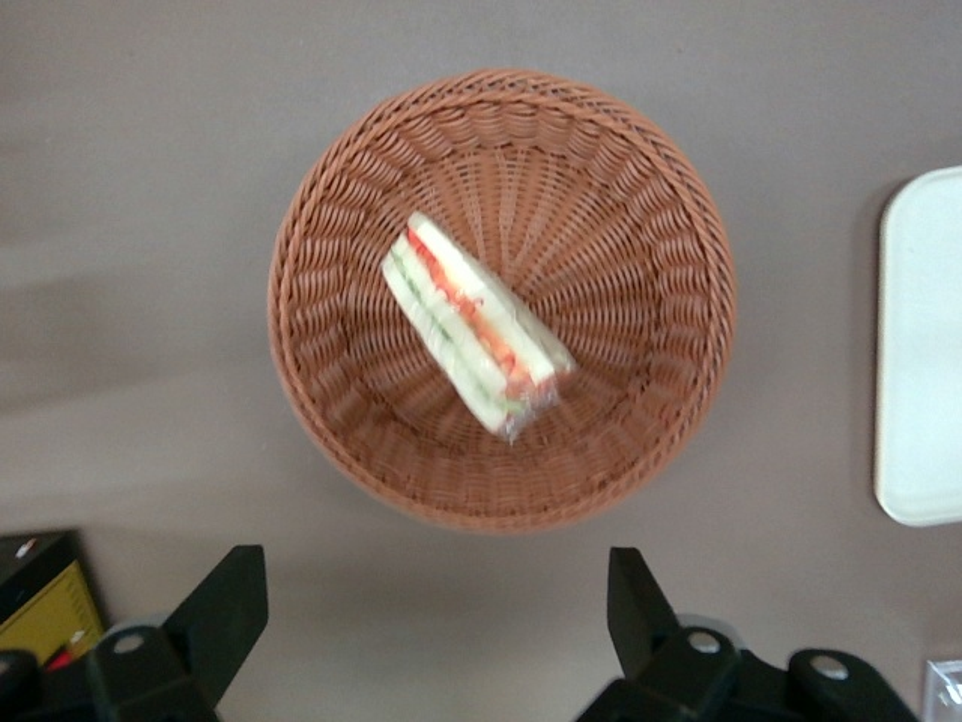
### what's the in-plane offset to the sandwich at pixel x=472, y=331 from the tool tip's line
The offset is 0.2 inches right and 1.8 inches up.

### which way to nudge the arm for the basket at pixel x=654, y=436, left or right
That's right.

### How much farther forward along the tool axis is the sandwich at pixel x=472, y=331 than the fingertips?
Looks like 6.5 inches.

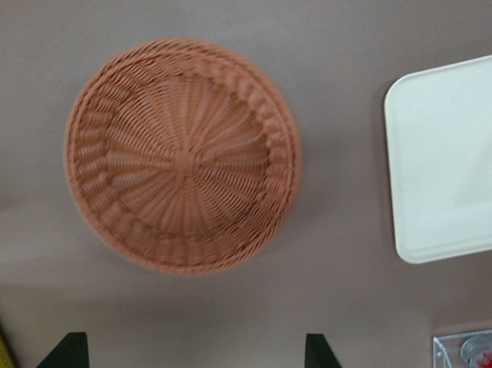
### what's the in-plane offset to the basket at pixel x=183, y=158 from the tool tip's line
The offset is 1.8 inches left and 3.1 inches up.

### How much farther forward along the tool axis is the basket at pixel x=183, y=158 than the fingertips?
Looks like 13.6 inches.

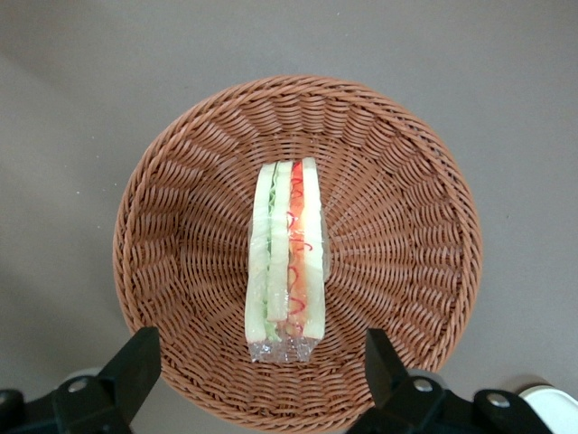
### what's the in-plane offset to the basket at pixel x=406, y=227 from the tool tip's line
The offset is 4.6 inches right and 0.9 inches up.

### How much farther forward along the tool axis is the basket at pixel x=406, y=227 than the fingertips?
Looks like 6.2 inches.

